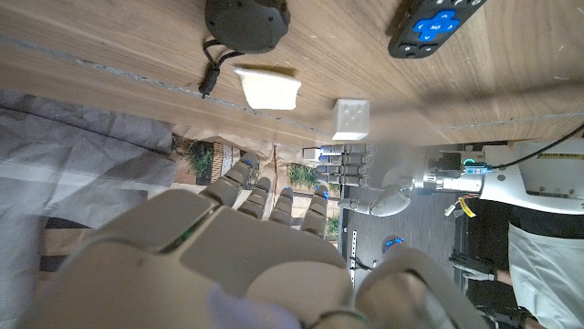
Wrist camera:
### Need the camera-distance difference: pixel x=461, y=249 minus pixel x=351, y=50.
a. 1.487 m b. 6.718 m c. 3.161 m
a. 1.487 m

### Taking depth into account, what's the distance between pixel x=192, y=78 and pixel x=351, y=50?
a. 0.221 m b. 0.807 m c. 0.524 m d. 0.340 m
a. 0.221 m

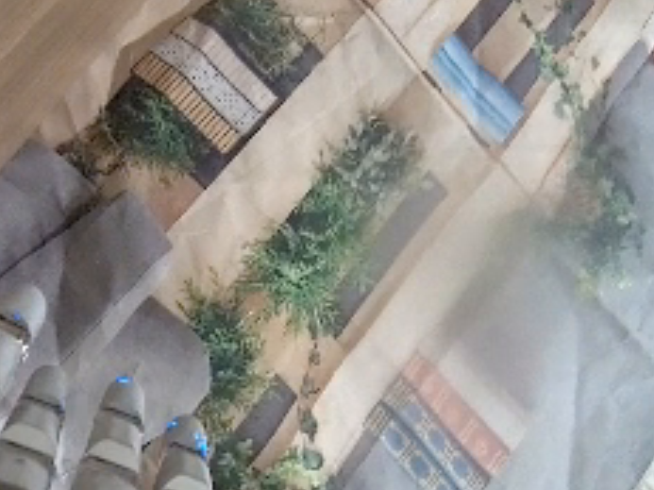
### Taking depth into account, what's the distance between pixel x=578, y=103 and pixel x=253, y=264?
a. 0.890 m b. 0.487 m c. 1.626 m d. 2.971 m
b. 0.487 m

